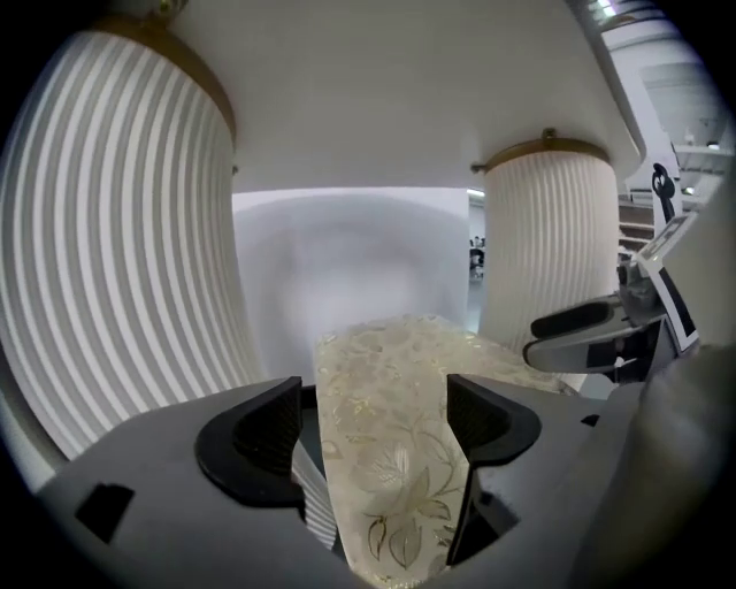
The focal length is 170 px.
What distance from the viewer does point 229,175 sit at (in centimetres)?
15.0

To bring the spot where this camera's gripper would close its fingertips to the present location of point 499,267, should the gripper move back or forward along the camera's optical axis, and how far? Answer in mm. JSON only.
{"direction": "forward", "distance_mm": 171}

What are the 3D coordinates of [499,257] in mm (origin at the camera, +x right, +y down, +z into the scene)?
(238, -66, 278)

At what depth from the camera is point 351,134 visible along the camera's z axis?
20.0 centimetres

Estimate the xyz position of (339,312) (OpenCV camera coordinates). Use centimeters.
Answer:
(-10.1, 6.3, 54.8)

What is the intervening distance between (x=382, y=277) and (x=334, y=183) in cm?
31.4

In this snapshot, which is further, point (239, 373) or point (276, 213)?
point (276, 213)

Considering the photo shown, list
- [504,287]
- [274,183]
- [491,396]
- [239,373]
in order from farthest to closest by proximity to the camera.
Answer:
[274,183] > [504,287] > [239,373] > [491,396]

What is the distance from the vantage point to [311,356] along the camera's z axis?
552 millimetres

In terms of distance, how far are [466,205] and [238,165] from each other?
0.738 meters

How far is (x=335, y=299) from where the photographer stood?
1.761 ft

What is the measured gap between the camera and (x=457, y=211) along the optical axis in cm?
60.0

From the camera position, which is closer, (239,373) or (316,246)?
(239,373)

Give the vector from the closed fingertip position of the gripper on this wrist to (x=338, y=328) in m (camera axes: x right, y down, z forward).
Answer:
(-0.115, 0.064, 0.446)

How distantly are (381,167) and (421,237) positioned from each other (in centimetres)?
30.7

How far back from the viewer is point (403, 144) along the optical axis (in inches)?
9.15

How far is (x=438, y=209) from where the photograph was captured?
0.578 meters

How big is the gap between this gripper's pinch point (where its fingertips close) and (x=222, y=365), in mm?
133

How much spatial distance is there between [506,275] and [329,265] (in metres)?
0.447

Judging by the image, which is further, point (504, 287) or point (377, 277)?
point (377, 277)

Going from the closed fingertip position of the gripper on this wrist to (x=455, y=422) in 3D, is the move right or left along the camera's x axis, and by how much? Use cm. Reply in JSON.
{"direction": "right", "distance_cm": 4.5}

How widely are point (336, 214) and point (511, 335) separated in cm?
52.7

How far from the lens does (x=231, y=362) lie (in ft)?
0.423

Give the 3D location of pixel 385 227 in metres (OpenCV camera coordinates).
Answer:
(0.046, -0.211, 0.538)

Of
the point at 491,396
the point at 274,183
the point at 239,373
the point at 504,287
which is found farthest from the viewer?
the point at 274,183

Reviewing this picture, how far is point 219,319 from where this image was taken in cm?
12.4

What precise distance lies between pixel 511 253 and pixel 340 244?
16.91 inches
